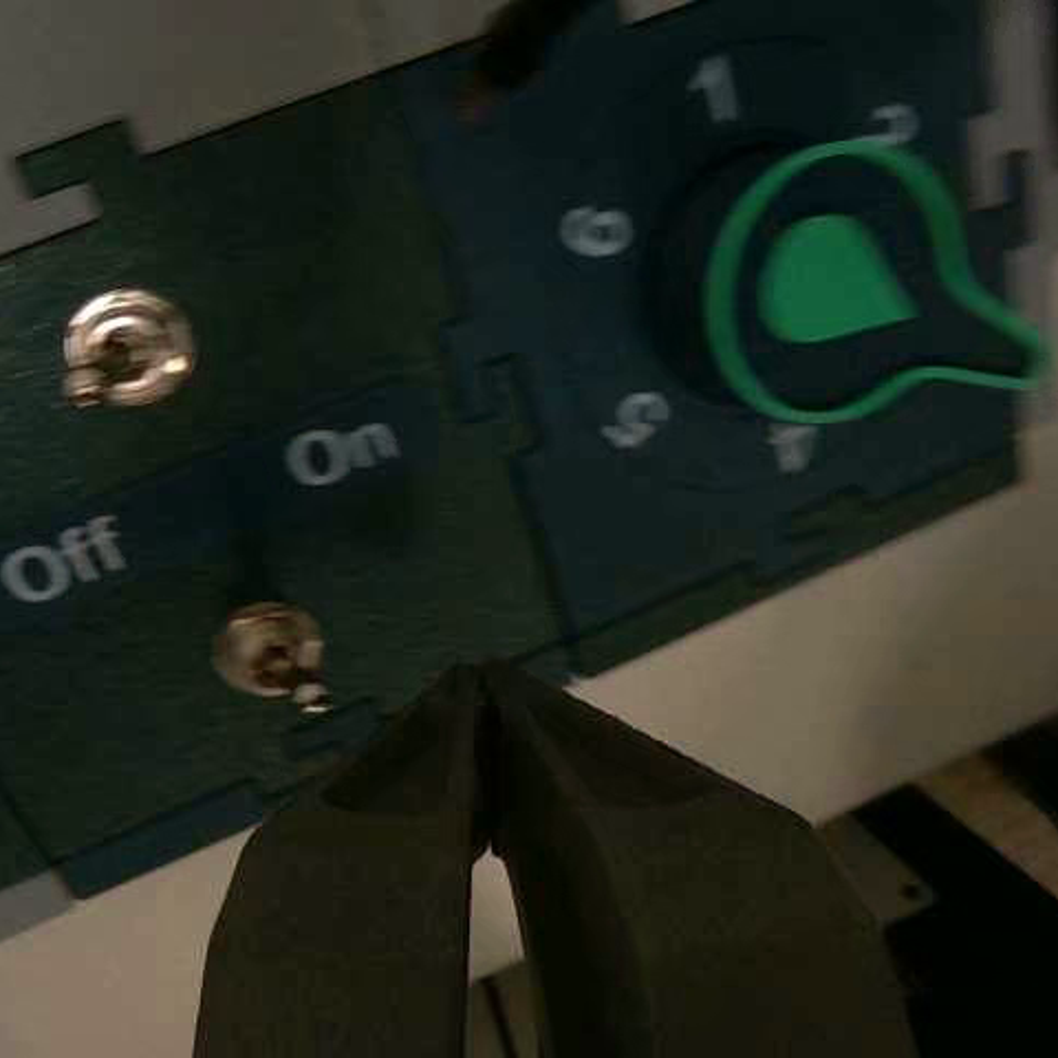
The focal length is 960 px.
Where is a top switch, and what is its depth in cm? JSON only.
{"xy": [128, 349], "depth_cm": 14.0}
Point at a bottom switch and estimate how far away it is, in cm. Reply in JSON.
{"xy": [267, 651], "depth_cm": 15.9}
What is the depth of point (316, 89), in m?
0.135
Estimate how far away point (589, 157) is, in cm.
14.8
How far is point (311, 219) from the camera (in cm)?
14.1
